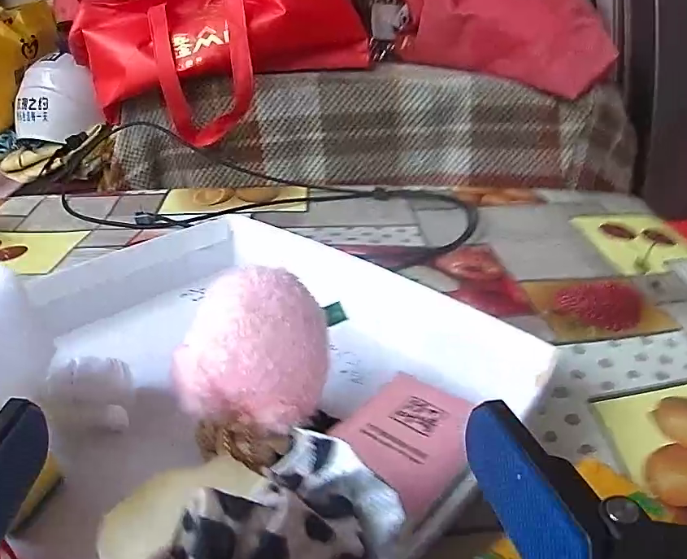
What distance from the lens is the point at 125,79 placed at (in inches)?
22.41

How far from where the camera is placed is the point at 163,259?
0.32 meters

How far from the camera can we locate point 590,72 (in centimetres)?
53.2

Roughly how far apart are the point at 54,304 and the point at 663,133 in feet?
2.47

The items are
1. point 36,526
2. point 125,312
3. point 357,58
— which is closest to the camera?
point 36,526

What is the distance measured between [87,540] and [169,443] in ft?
0.20

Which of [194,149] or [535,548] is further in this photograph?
[194,149]

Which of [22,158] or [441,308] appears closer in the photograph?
[441,308]

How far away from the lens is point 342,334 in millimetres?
286

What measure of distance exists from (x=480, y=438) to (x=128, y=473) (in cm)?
15.5

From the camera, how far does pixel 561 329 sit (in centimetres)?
30.2

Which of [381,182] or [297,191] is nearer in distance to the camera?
[297,191]

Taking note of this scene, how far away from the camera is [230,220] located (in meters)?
0.35

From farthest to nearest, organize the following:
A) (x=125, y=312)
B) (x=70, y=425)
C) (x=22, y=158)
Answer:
(x=22, y=158) → (x=125, y=312) → (x=70, y=425)

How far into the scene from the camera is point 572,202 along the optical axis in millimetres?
508

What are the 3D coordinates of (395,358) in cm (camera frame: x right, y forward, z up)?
(2.9, 26.8, -4.2)

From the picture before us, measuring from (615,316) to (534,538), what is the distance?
0.915ft

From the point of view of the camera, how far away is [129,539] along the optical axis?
137mm

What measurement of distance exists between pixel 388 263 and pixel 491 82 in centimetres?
33.5

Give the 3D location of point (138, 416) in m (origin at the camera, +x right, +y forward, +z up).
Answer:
(-0.097, 0.223, -0.068)

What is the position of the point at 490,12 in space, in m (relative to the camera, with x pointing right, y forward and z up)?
(0.195, 0.542, 0.323)

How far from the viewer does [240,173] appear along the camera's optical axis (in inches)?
25.82

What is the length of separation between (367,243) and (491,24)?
349mm
